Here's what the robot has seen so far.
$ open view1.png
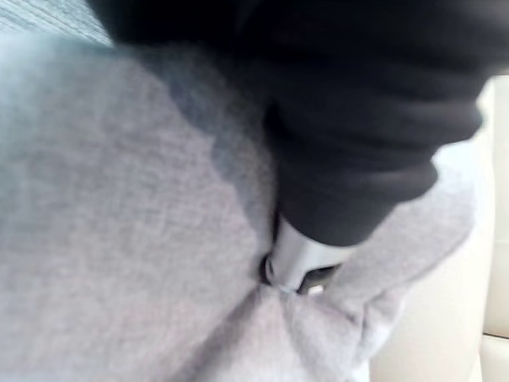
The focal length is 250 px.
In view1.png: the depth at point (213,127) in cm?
Around 8.4 centimetres.
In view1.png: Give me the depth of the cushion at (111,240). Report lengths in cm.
Around 7.2 centimetres.
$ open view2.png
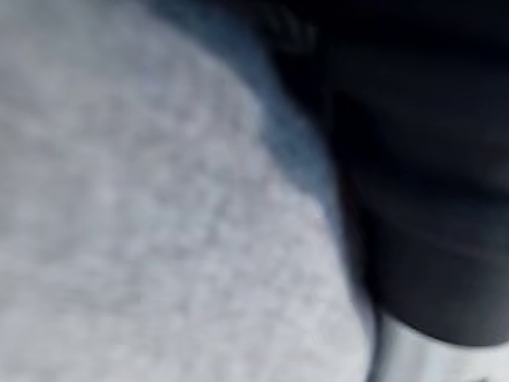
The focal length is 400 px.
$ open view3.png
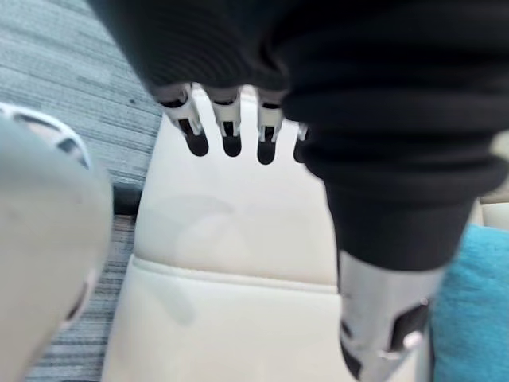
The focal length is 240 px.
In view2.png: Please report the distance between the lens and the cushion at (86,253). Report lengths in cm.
Around 5.7 centimetres.
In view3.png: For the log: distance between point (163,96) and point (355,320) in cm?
Around 10.5 centimetres.
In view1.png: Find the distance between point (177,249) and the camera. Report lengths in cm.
Around 8.4 centimetres.
